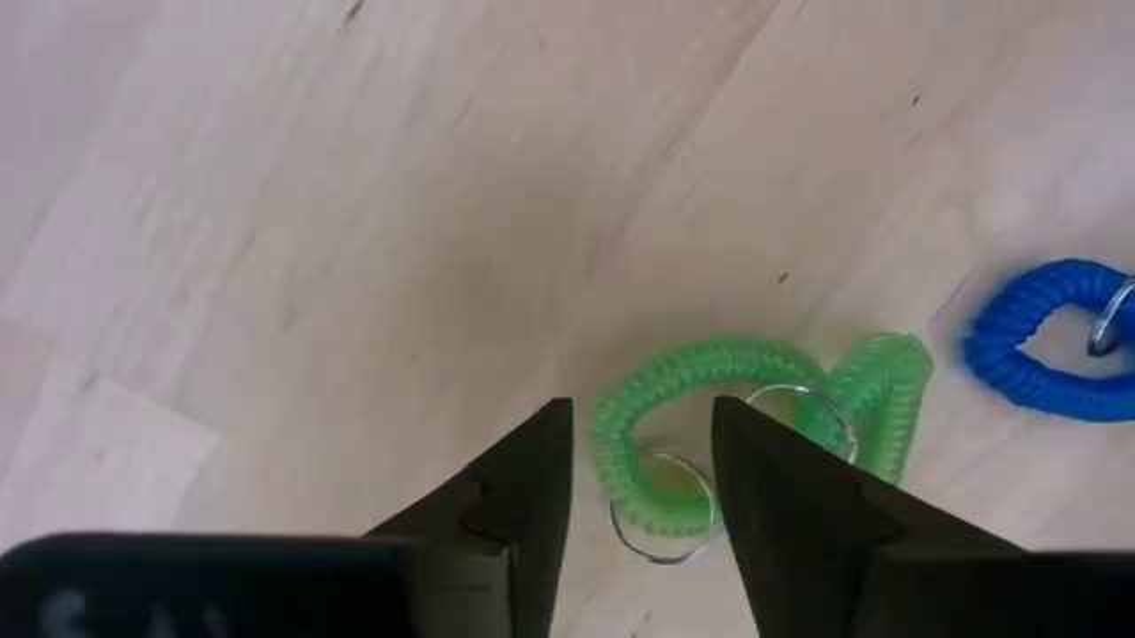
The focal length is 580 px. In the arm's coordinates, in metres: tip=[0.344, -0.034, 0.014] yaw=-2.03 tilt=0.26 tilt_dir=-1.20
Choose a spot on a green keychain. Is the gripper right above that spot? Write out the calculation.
Green keychain: pixel (816, 420)
Where the gripper would land: (612, 407)
Gap right in the image ≈ 0.041 m
Gap up in the image ≈ -0.003 m
Image right, in the arm's axes = (cos(yaw), sin(yaw)) = (cos(-2.03), sin(-2.03)) = (-0.443, -0.896)
Image up, in the arm's axes = (-sin(yaw), cos(yaw)) = (0.896, -0.443)
Move = gap right × image right + gap up × image up = 0.041 × (-0.443, -0.896) + (-0.003) × (0.896, -0.443) = (-0.021, -0.035) m
New position = tip + move = (0.344, -0.034) + (-0.021, -0.035) = (0.323, -0.069) m
Length of the move = √((-0.021)² + (-0.035)²) = 0.041 m
Lined up (within 0.02 m)? 0.041 ≥ 0.02, so no
